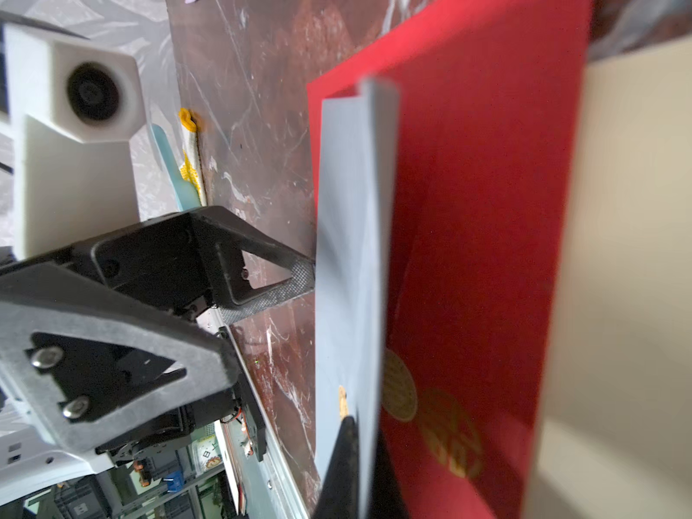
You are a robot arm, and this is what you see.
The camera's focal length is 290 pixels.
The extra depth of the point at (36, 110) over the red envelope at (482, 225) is 37 millimetres.
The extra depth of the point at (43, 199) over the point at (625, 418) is 71 millimetres.
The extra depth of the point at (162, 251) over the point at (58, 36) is 52 millimetres.
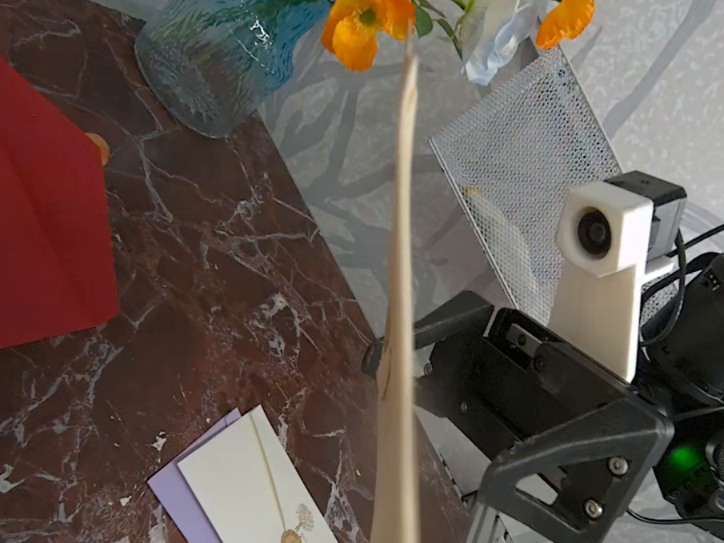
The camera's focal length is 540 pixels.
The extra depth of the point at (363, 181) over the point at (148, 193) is 315 millimetres.
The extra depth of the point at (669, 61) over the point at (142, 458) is 290 millimetres.
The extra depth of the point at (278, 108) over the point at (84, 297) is 472 millimetres.
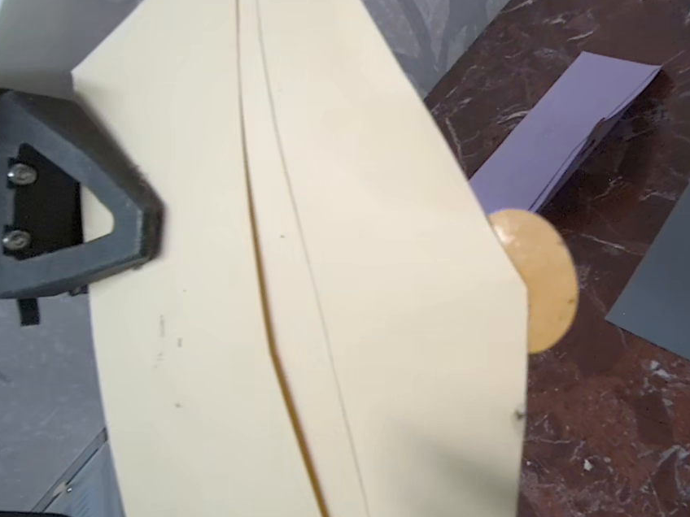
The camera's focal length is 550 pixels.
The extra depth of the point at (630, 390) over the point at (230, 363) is 167 millimetres.
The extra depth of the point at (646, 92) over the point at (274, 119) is 307 millimetres.
